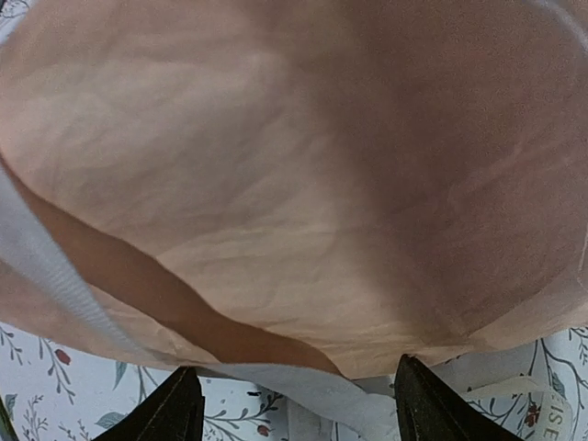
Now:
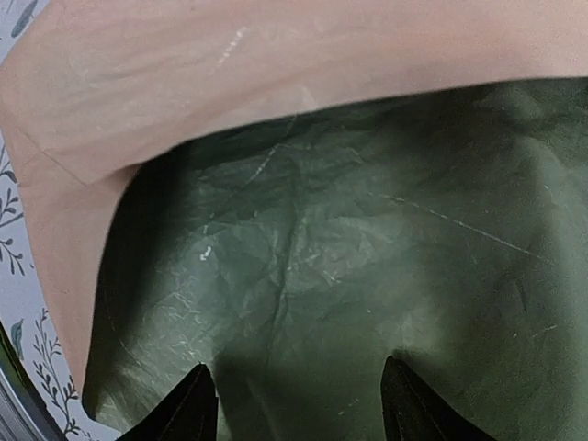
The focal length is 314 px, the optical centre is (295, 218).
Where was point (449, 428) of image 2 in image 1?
on the gripper
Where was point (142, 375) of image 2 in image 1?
out of view
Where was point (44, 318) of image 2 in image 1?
[36, 402]
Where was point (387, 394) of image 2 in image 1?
on the gripper
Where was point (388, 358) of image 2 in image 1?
on the gripper
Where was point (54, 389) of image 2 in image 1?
out of view
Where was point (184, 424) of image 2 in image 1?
on the gripper
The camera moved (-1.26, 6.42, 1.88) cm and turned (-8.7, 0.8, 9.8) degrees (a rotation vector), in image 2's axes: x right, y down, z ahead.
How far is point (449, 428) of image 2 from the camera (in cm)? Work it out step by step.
Same point in image 1: it moves with the camera, so can't triangulate
Estimated depth ≈ 5.3 cm
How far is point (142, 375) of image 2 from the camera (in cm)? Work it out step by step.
Same point in image 1: out of view, so can't triangulate
Estimated depth ≈ 10.7 cm
